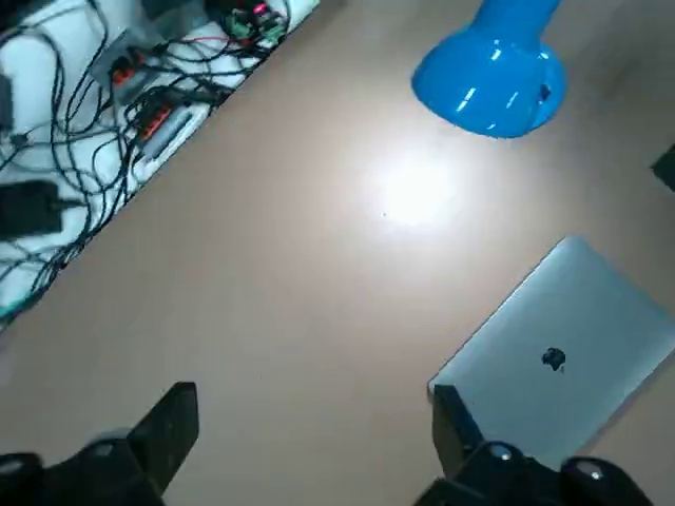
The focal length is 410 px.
how far forward along the approach axis is the blue lampshade relative to the finger tips
Give it in centimeters. Reply in plain English.
Looks like 17.5 cm.
In the image from the wrist camera, what shift lines the gripper up on the blue lampshade (centimeters)? Reply in plain English.
About 11.9 cm right and 16.5 cm up.
